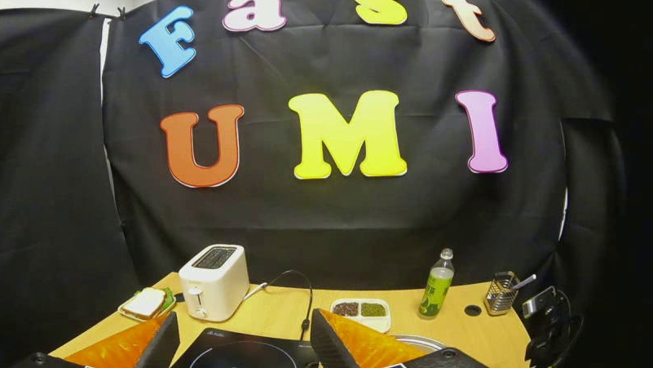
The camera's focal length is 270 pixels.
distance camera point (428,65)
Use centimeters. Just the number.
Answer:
72.3
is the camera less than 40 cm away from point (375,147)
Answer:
No
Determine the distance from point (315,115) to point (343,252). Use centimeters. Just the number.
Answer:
46.9
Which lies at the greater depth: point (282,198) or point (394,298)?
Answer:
point (282,198)
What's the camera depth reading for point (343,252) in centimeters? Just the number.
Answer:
77.6
